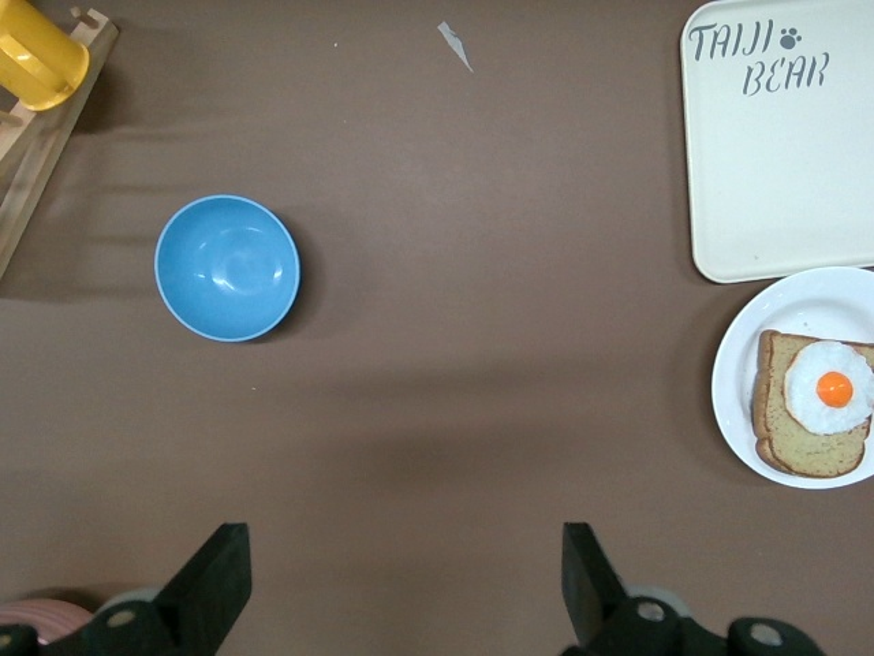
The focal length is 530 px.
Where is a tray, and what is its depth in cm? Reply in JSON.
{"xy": [779, 178], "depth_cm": 51.6}
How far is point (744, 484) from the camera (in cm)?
55.6
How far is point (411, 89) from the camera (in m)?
0.51
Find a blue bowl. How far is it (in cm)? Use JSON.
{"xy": [227, 268], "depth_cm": 52.3}
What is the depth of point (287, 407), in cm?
55.2
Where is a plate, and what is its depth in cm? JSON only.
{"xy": [744, 384], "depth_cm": 53.6}
